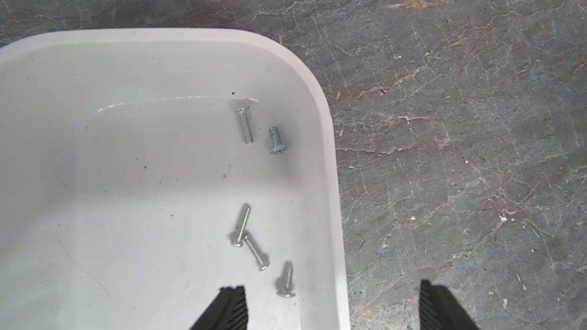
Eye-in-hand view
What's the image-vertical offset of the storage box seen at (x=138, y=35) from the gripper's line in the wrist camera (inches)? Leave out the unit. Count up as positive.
+2.1
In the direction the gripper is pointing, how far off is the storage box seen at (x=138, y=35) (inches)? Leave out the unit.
3.3
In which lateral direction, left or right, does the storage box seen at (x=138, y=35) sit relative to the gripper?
left
